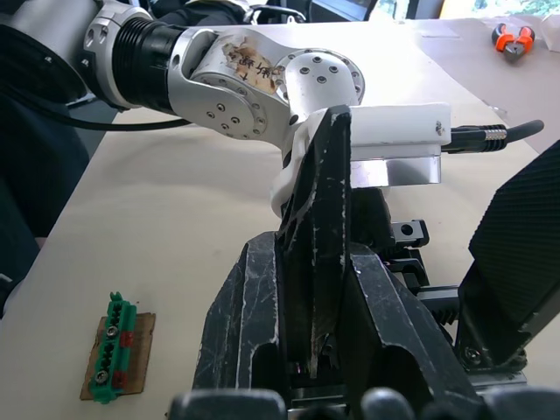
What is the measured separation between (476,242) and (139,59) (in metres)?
0.199

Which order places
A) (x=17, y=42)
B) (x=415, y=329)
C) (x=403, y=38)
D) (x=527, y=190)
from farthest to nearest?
(x=403, y=38), (x=17, y=42), (x=527, y=190), (x=415, y=329)

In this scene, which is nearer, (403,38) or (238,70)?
(238,70)

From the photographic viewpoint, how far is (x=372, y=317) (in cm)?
6.1

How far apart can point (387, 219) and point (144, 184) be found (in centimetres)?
19.5

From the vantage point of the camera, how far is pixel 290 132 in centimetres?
19.0

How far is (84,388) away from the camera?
0.150 meters

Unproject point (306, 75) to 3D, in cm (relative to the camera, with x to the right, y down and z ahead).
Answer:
(1.6, -7.4, 19.3)

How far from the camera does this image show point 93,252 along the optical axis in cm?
21.4

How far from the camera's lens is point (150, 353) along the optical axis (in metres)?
0.164

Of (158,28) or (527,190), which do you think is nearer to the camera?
(527,190)

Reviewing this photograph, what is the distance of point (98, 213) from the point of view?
0.240m

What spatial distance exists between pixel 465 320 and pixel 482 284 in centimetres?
1.4

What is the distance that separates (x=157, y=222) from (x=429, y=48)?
1.500ft

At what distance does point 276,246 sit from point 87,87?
0.681 ft

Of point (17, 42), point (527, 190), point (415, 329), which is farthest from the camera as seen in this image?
point (17, 42)

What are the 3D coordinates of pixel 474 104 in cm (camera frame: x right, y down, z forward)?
(21.0, -10.8, 36.0)

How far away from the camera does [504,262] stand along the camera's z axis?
0.091 m

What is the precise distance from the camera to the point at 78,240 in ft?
0.729

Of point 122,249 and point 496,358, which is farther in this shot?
point 122,249

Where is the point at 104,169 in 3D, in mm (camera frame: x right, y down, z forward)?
(-143, -30, 278)

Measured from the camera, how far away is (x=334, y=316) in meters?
0.074

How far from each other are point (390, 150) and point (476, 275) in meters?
0.049
